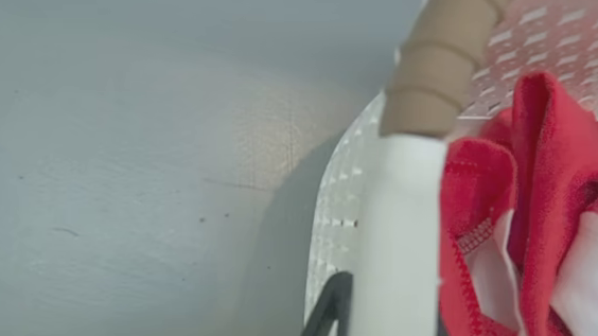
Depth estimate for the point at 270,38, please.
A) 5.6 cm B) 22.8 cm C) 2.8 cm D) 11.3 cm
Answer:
B
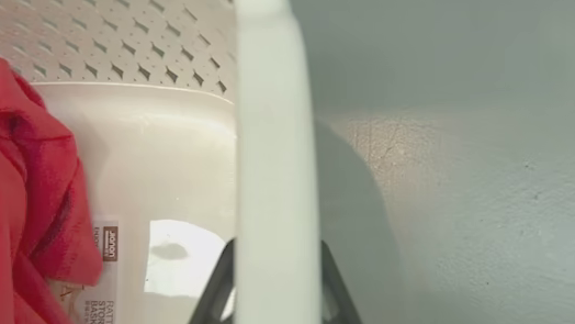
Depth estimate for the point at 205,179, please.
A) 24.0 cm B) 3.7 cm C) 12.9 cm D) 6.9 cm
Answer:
A
